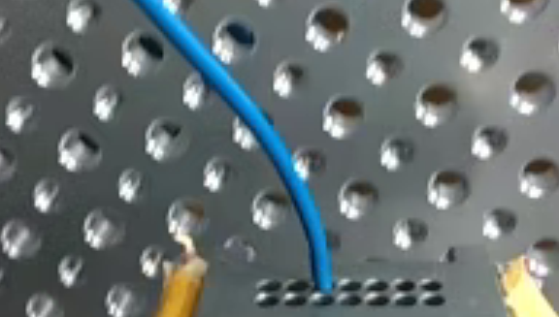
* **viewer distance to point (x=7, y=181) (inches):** 8.1
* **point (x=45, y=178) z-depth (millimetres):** 203
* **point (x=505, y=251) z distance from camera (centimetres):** 19.7
